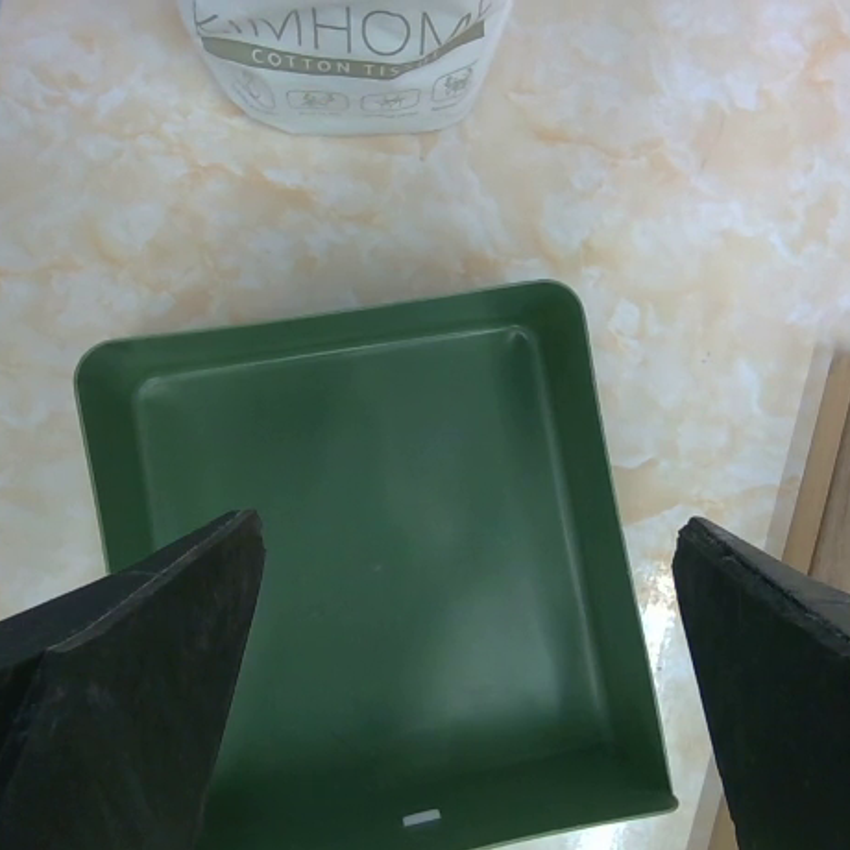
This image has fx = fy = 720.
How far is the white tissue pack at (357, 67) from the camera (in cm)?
28.1
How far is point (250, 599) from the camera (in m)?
0.142
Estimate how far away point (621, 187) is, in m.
0.336
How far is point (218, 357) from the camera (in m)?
0.294
